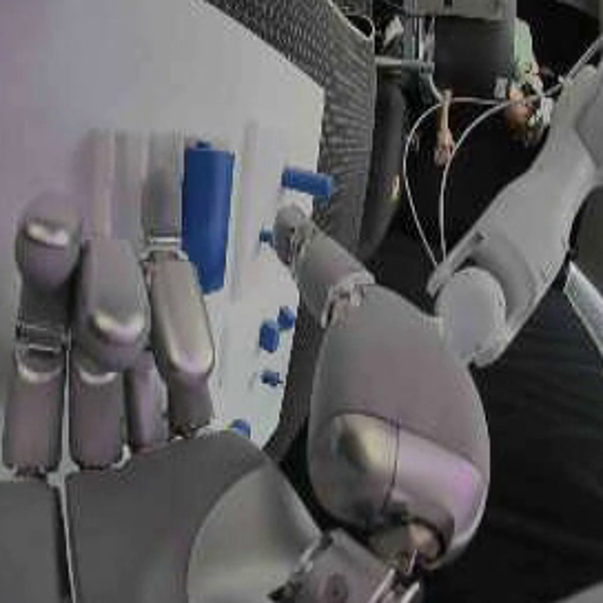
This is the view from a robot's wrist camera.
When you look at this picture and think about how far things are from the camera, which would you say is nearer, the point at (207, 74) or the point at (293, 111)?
That's the point at (207, 74).

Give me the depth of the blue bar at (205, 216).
0.130m or so.

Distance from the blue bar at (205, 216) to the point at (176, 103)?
roughly 0.050m

